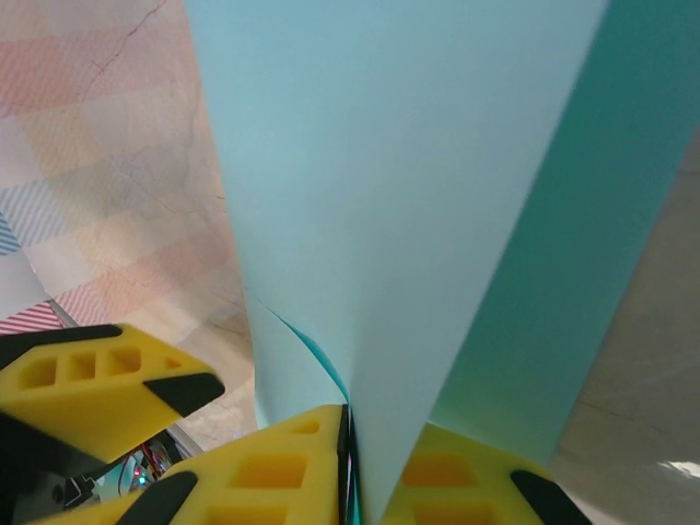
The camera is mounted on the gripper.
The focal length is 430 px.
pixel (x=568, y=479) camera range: 8cm
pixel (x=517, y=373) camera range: 7cm
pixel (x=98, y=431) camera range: 14cm
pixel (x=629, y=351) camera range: 6cm
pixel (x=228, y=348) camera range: 18cm
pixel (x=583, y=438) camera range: 7cm
